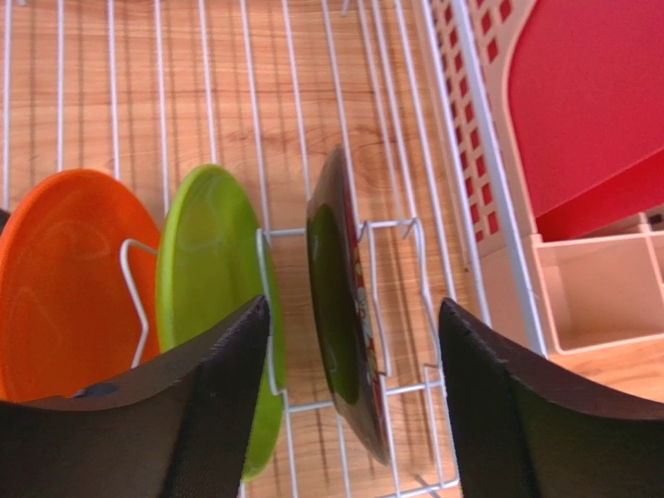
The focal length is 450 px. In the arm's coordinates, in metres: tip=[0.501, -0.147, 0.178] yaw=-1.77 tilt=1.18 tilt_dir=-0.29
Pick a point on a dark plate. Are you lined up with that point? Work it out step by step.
Dark plate: at (331, 234)
Going straight down, the gripper lands at: (337, 322)
Offset right in the image ≈ -0.004 m
Offset up in the image ≈ 0.035 m
Image right, in the arm's axes = (cos(yaw), sin(yaw)) = (cos(-1.77), sin(-1.77)) = (-0.198, -0.980)
Image up, in the arm's axes = (-sin(yaw), cos(yaw)) = (0.980, -0.198)
Move = offset right × image right + offset up × image up = -0.004 × (-0.198, -0.980) + 0.035 × (0.980, -0.198) = (0.035, -0.003) m
Goal = tip + move = (0.501, -0.147) + (0.035, -0.003) = (0.536, -0.150) m
Length of the move = √(0.035² + (-0.003)²) = 0.035 m
Lined up (within 0.02 m)? 0.035 ≥ 0.02, so no
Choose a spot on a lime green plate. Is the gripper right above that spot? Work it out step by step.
Lime green plate: at (208, 281)
Going straight down, the gripper lands at: (337, 322)
Offset right in the image ≈ -0.053 m
Offset up in the image ≈ 0.019 m
Image right, in the arm's axes = (cos(yaw), sin(yaw)) = (cos(-1.77), sin(-1.77)) = (-0.198, -0.980)
Image up, in the arm's axes = (-sin(yaw), cos(yaw)) = (0.980, -0.198)
Move = offset right × image right + offset up × image up = -0.053 × (-0.198, -0.980) + 0.019 × (0.980, -0.198) = (0.029, 0.048) m
Goal = tip + move = (0.501, -0.147) + (0.029, 0.048) = (0.530, -0.099) m
Length of the move = √(0.029² + 0.048²) = 0.056 m
Lined up (within 0.02 m)? 0.056 ≥ 0.02, so no
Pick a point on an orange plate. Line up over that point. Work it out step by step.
Orange plate: at (61, 322)
Going straight down, the gripper lands at: (337, 322)
Offset right in the image ≈ -0.103 m
Offset up in the image ≈ -0.002 m
Image right, in the arm's axes = (cos(yaw), sin(yaw)) = (cos(-1.77), sin(-1.77)) = (-0.198, -0.980)
Image up, in the arm's axes = (-sin(yaw), cos(yaw)) = (0.980, -0.198)
Move = offset right × image right + offset up × image up = -0.103 × (-0.198, -0.980) + (-0.002) × (0.980, -0.198) = (0.018, 0.101) m
Goal = tip + move = (0.501, -0.147) + (0.018, 0.101) = (0.519, -0.046) m
Length of the move = √(0.018² + 0.101²) = 0.103 m
Lined up before moving (within 0.02 m)? 0.103 ≥ 0.02, so no
